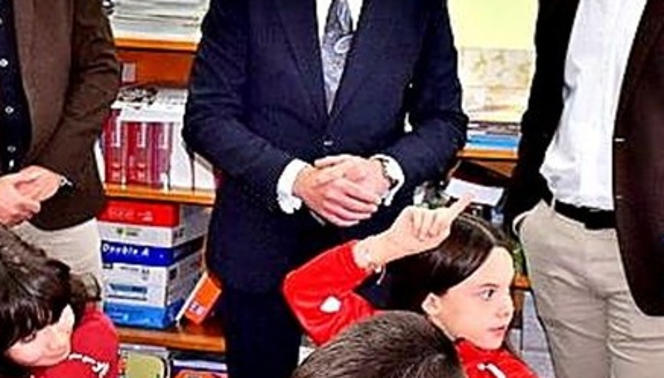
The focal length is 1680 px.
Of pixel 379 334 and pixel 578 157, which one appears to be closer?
pixel 379 334

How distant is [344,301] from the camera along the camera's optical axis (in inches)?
117

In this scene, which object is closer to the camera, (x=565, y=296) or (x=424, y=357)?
(x=424, y=357)

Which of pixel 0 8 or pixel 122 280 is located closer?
pixel 0 8

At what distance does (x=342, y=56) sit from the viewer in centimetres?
333

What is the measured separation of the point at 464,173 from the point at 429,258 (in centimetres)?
150

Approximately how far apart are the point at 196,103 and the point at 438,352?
1.26 metres

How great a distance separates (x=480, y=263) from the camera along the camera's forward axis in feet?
9.80

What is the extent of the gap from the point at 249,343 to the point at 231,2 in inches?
27.1

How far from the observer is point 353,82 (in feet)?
10.8

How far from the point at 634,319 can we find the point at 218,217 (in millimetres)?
886

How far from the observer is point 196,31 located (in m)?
4.56

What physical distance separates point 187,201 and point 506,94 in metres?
0.94

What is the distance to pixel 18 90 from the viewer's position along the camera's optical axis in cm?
348

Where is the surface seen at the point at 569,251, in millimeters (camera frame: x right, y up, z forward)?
(499, -131, 3546)

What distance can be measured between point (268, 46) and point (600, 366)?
102 centimetres

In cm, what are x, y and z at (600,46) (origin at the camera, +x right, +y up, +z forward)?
(56, 30, 348)

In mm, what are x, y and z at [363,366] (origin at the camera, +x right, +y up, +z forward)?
(41, -227, 2145)

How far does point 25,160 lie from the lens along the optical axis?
350cm

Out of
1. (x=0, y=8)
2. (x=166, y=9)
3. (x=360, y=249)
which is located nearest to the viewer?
(x=360, y=249)

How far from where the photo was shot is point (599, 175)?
3.49 meters

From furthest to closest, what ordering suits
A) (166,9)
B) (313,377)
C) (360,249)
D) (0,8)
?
(166,9), (0,8), (360,249), (313,377)

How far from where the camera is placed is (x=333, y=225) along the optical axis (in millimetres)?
3277
